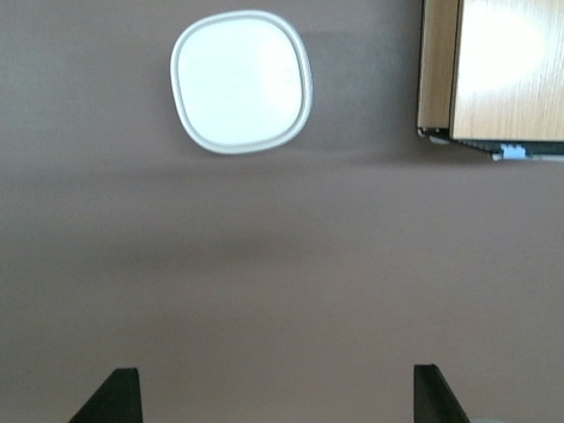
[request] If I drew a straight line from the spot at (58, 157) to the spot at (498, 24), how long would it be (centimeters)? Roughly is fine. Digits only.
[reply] 53
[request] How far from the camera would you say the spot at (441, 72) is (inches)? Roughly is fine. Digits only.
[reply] 21
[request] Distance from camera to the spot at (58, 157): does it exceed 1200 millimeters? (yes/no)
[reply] no
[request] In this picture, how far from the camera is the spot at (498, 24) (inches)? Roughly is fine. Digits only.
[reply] 15
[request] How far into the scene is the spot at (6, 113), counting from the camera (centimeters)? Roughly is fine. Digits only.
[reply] 60
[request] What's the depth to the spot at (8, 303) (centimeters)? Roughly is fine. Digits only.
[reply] 66
